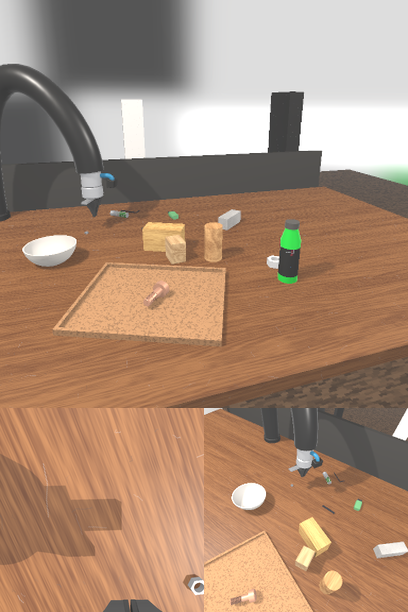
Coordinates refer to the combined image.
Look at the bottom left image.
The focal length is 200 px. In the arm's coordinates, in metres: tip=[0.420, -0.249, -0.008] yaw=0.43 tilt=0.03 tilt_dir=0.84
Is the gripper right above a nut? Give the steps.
Nut: pixel (200, 588)
Spot straight below the gripper: (121, 571)
Error right in the image: about 0.053 m
Error up in the image: about -0.012 m
Image right, in the arm's axes = (cos(yaw), sin(yaw)) = (cos(0.43), sin(0.43)) = (0.909, 0.417)
Image up, in the arm's axes = (-sin(yaw), cos(yaw)) = (-0.417, 0.909)
Move = error right * image right + error up * image up = 0.053 * (0.909, 0.417) + (-0.012) * (-0.417, 0.909) = (0.053, 0.011) m
New position = tip + move = (0.420, -0.249) + (0.053, 0.011) = (0.473, -0.238) m
Length of the move = sqrt(0.053^2 + 0.011^2) = 0.054 m
Lined up (within 0.02 m)? 0.054 >= 0.02, so no
